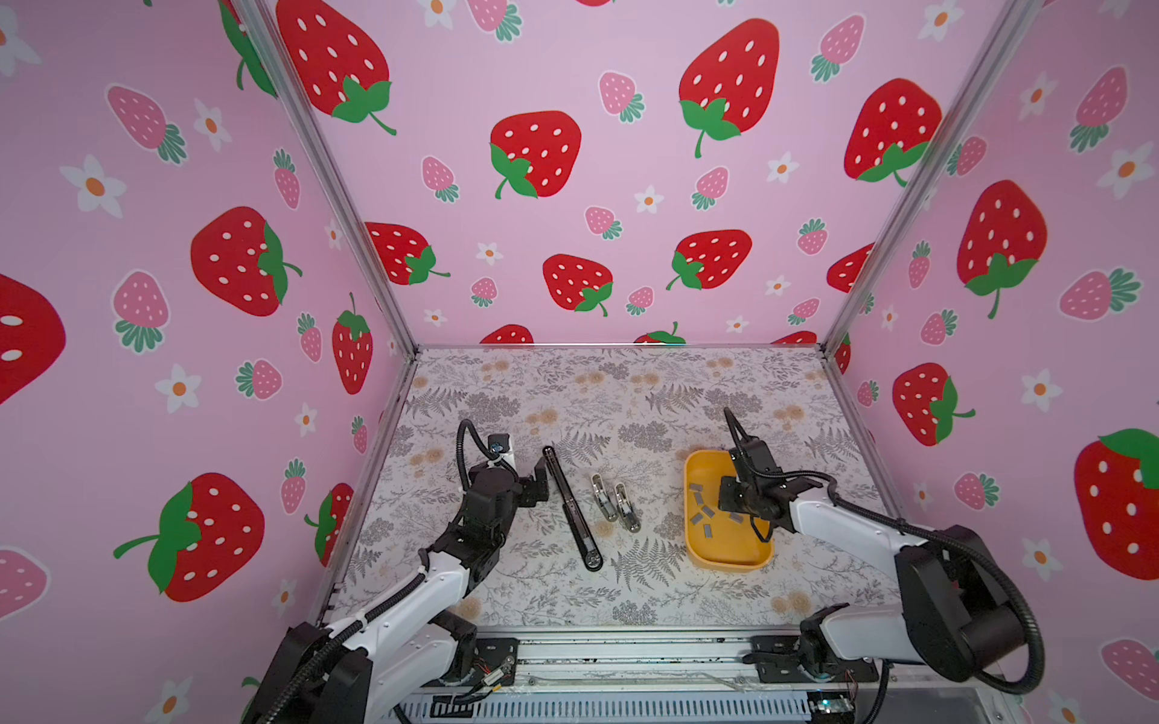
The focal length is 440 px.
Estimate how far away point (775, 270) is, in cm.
109.5
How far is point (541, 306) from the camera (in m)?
1.167
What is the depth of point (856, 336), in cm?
119.5
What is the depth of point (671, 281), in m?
1.117
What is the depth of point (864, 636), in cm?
57.6
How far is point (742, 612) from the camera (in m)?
0.809
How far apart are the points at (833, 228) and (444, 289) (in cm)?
94.5
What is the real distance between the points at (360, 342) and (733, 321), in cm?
95.3
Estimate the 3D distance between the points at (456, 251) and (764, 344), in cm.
87.1
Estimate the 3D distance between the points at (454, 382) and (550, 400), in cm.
26.0
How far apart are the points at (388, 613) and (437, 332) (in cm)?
87.6
